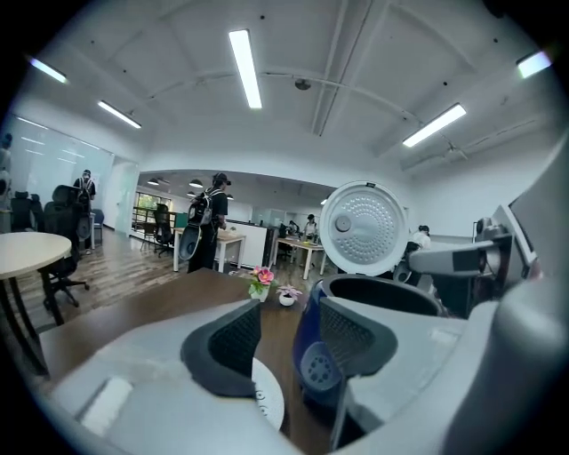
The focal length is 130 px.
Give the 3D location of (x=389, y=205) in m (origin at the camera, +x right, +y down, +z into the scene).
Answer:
(0.295, -0.077, 0.335)

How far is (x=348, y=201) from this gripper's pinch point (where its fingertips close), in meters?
0.323

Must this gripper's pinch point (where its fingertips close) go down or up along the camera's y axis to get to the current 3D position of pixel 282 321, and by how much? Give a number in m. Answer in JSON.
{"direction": "down", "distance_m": 0.247}

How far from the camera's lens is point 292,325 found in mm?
385

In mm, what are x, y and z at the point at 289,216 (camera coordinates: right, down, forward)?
(16, -557, 4750)

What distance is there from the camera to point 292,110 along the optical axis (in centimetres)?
222.4

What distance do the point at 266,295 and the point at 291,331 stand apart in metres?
0.179

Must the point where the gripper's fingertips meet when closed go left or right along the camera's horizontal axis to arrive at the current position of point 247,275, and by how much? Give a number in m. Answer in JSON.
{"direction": "left", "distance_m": 0.792}

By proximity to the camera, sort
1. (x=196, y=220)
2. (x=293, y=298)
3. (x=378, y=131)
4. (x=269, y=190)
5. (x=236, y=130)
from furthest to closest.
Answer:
1. (x=269, y=190)
2. (x=236, y=130)
3. (x=378, y=131)
4. (x=196, y=220)
5. (x=293, y=298)

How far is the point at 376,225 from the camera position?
1.118 feet

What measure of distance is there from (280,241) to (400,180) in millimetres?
3542

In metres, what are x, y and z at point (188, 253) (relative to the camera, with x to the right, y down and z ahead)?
(-1.278, 0.278, 1.471)

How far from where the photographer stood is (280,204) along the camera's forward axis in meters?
4.678

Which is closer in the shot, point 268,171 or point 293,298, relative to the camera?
point 293,298

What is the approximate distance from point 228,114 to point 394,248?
13.340 feet

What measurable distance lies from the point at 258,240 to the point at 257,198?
2.326m

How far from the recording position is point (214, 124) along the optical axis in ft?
8.465

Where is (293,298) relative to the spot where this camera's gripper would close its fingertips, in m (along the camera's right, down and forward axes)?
(0.011, 0.206, 0.383)

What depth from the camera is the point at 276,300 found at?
525mm

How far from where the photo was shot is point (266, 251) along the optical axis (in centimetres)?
284.5

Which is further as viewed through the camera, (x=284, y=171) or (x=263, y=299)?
(x=284, y=171)

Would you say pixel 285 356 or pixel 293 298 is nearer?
pixel 285 356

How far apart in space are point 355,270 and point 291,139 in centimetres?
328.3

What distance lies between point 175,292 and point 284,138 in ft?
11.037

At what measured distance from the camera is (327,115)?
81.63 inches

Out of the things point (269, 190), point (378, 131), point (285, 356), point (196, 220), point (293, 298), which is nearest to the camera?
point (285, 356)

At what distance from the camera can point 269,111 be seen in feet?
7.592
